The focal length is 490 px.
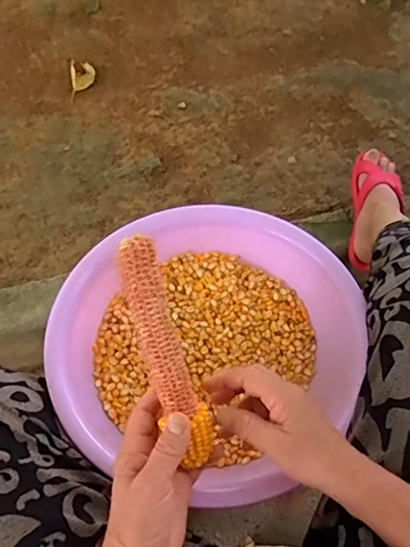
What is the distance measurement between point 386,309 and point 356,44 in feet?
2.958

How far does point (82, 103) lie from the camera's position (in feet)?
3.638

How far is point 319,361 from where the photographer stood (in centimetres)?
57.0

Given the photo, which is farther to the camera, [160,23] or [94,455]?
[160,23]

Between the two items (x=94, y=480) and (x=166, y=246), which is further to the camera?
(x=166, y=246)

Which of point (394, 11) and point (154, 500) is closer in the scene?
point (154, 500)

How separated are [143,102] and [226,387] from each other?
2.794 ft

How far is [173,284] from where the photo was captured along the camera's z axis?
593 mm

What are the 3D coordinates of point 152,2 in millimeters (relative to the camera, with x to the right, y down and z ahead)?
(-126, -666, 1259)

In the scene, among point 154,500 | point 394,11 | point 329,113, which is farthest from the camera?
point 394,11

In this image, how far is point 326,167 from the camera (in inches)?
38.70

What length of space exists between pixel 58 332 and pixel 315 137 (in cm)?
72.6

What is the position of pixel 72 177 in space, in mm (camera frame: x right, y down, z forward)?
(-262, -190, 1000)

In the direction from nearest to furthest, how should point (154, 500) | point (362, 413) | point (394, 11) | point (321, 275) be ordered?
point (154, 500) → point (362, 413) → point (321, 275) → point (394, 11)

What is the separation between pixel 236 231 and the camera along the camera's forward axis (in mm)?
606

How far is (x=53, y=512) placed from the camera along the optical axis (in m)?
0.382

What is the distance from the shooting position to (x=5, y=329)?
0.812 meters

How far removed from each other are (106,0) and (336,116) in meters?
0.661

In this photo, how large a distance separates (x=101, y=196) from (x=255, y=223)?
0.474 metres

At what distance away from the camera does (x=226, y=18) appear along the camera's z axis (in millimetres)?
1216

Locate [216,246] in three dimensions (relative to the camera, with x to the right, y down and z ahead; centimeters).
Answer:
(1.5, -3.4, 62.2)

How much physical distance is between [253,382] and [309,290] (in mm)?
215

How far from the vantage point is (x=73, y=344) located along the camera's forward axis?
0.530 meters
